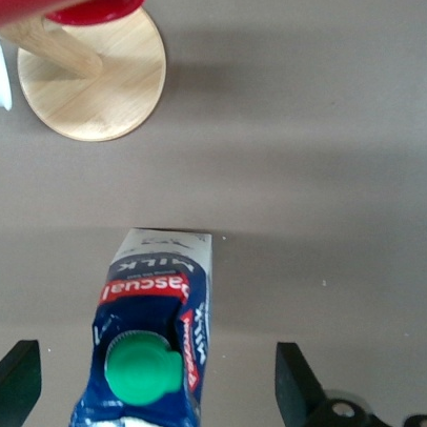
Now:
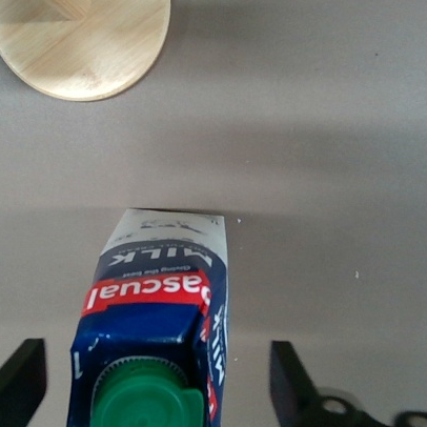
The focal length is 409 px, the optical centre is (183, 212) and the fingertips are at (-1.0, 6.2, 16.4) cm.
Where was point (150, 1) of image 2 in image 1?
[150, 63]
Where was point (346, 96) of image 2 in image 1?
[310, 135]
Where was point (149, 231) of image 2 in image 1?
[148, 246]
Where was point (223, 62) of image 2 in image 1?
[209, 109]
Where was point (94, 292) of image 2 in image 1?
[107, 289]
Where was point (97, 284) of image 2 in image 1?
[109, 283]
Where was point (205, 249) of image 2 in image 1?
[189, 259]
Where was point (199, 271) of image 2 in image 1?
[181, 274]
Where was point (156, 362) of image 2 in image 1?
[149, 334]
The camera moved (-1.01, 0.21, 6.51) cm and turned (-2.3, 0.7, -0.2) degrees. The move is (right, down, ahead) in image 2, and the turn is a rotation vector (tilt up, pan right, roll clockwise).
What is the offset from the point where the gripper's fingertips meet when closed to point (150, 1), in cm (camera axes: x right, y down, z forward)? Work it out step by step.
In image 1: (150, 63)
Lens distortion: small
Without the rotation = (150, 63) rotated by (2.3, -0.7, 0.2) degrees = (145, 44)
Disparity in y = 44 − 1 = 43 px
Pixels from centre = 44 − 212 = -168 px
Depth = (focal length × move down − pixels from centre × move ahead) / disparity = (409 × 0.21 − (-168) × 6.51) / 43 = (85.89 − (-1093.68)) / 43 = 1179.57 / 43 = 27.4 cm
Right of the camera ≈ -2.2 cm
Down from the camera ≈ -14.3 cm
From the fingertips = (right, down, depth) − fingertips = (-2.2, -14.3, 27.4) − (-1.0, 6.2, 16.4) = (-1.2, -20.5, 11.0) cm
If I closed now, would that point be between the fingertips? no
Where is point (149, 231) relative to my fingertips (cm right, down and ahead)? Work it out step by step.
In image 1: (148, 246)
Lens distortion: small
Without the rotation = (148, 246) rotated by (2.3, -0.7, 0.2) degrees = (143, 229)
Disparity in x = 143 − 149 = -6 px, too small to triangulate
Estimated depth ≈ 22.7 cm
Right of the camera = (x − centre x) × depth / focal length = (149 − 183) × 22.7 / 409 = -1.9 cm
Down from the camera = (y − centre y) × depth / focal length = (231 − 212) × 22.7 / 409 = 1.1 cm
From the fingertips = (right, down, depth) − fingertips = (-1.9, 1.1, 22.7) − (-1.0, 6.2, 16.4) = (-0.9, -5.1, 6.3) cm
If I closed now, would that point be between the fingertips? no
